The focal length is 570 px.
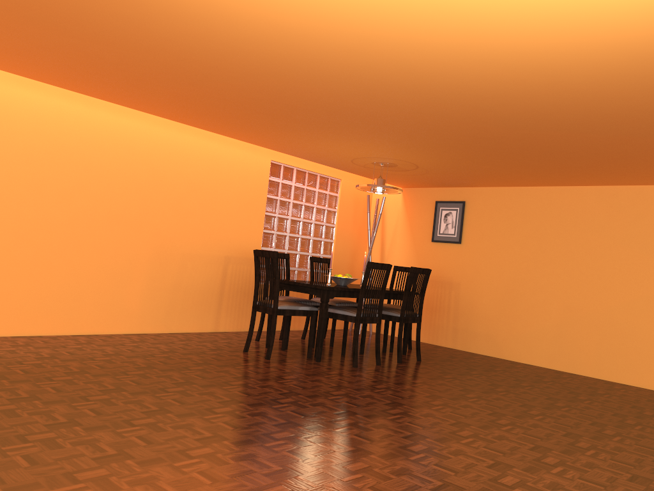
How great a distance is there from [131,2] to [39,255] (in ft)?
8.13

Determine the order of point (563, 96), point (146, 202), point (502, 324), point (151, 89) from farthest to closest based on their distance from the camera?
point (502, 324) > point (146, 202) > point (151, 89) > point (563, 96)

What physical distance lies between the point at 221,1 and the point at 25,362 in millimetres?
2360

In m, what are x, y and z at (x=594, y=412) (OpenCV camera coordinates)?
(1.70, 1.06, 3.59)

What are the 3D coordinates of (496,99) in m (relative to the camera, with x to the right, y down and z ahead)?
(0.90, -0.77, 3.00)

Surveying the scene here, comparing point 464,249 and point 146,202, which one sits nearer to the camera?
point 146,202

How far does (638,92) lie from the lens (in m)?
2.67

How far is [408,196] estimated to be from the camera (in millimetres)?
6538

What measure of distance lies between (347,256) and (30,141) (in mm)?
3604

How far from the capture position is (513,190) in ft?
18.6

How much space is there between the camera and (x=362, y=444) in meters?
2.43

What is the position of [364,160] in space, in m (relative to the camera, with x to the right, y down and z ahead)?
(0.34, -0.77, 5.12)

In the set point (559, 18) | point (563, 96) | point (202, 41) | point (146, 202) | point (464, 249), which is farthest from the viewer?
point (464, 249)

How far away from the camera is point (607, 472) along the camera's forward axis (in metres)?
2.42

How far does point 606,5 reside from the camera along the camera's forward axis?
1893 millimetres

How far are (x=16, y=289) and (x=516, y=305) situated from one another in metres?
4.35

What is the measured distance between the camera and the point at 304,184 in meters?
6.05

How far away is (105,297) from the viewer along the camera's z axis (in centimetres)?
449

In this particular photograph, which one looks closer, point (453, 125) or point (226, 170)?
point (453, 125)

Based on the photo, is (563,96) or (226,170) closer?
(563,96)

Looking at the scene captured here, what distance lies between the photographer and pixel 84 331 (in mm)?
4382

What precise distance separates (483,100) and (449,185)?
302 centimetres

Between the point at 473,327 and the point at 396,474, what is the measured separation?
3.91 m
